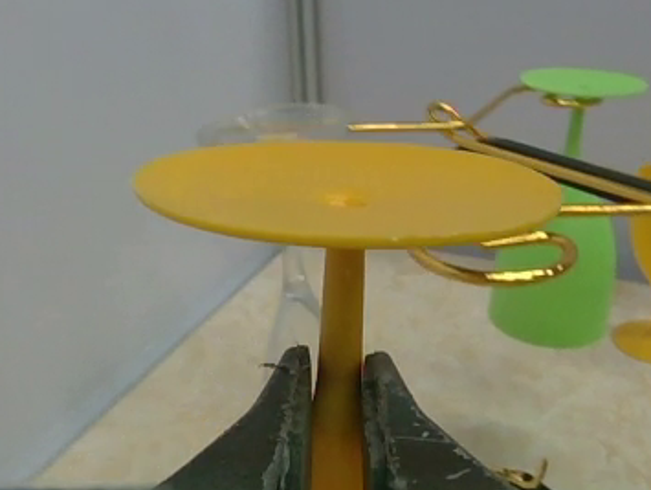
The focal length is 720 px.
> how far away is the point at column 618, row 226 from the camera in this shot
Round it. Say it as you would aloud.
Eighty-one centimetres.
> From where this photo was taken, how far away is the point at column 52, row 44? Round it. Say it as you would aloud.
Fifty-four centimetres.
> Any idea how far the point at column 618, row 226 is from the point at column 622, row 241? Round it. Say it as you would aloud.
Two centimetres.
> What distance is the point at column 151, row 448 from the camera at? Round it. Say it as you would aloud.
Fifty-six centimetres.
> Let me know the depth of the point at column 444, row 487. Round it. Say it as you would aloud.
Eight centimetres.
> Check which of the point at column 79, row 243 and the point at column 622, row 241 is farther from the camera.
The point at column 622, row 241.
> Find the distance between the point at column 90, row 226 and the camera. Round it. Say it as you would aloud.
Sixty centimetres.
